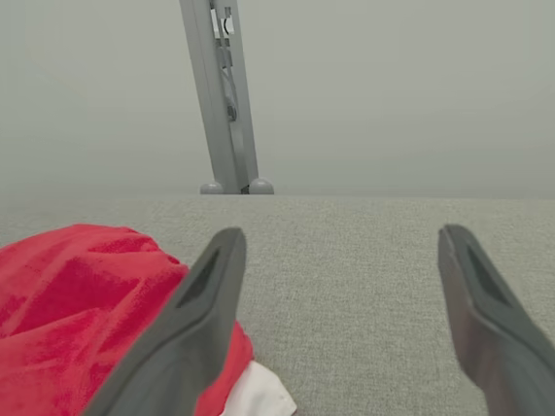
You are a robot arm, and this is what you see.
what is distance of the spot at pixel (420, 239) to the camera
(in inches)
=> 14.8 inches.
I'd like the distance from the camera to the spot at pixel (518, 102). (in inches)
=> 24.5 inches.
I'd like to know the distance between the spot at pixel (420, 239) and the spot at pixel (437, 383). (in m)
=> 0.147 metres.
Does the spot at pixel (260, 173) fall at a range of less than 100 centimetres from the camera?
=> Yes.
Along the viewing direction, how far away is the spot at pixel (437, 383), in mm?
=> 249 millimetres.
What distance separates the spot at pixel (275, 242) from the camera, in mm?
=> 385 millimetres.
